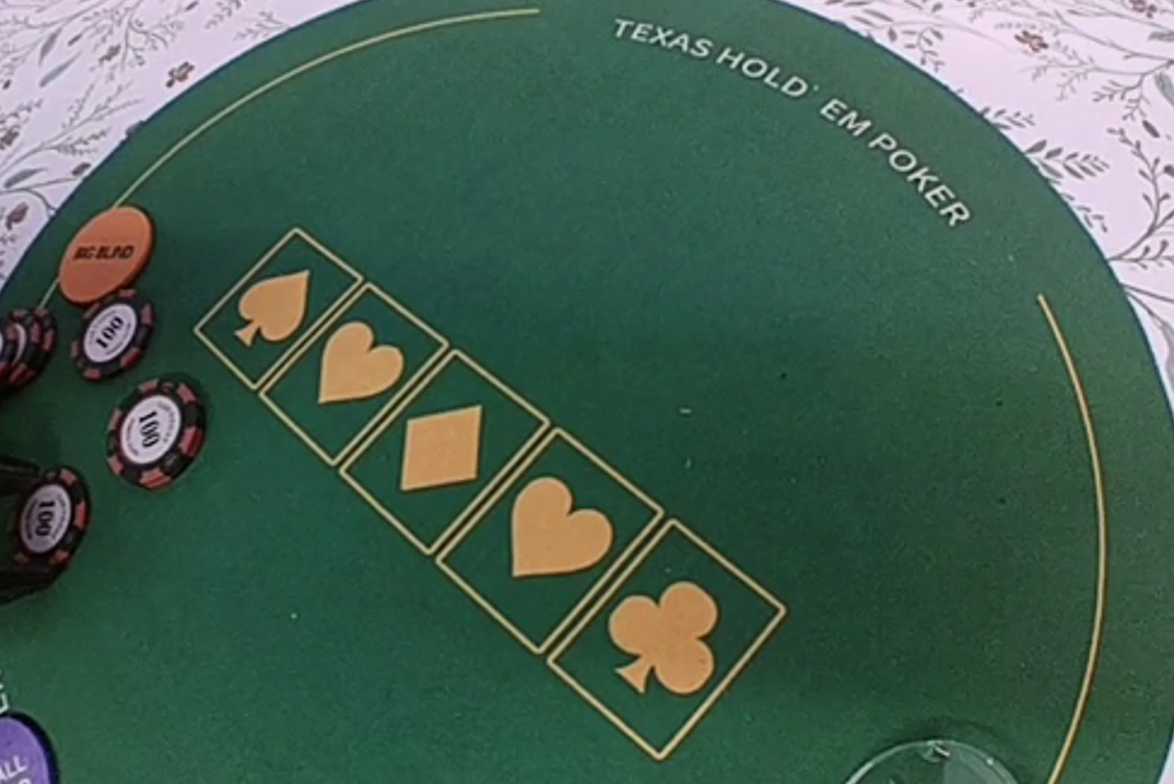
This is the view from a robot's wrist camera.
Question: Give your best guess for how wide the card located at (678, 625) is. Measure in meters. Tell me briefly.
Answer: Measured across, the card located at (678, 625) comes to 0.055 m.

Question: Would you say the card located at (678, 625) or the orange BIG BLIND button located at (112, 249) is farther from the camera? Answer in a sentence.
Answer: Of the card located at (678, 625) and the orange BIG BLIND button located at (112, 249), the one farther from the camera is the orange BIG BLIND button.

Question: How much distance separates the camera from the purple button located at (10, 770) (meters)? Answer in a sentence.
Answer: Along the camera's viewing axis, the purple button located at (10, 770) is 0.238 m out.

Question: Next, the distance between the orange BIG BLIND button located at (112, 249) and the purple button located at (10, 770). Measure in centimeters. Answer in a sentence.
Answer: A straight line from the orange BIG BLIND button located at (112, 249) to the purple button located at (10, 770) would be 21.2 cm long.

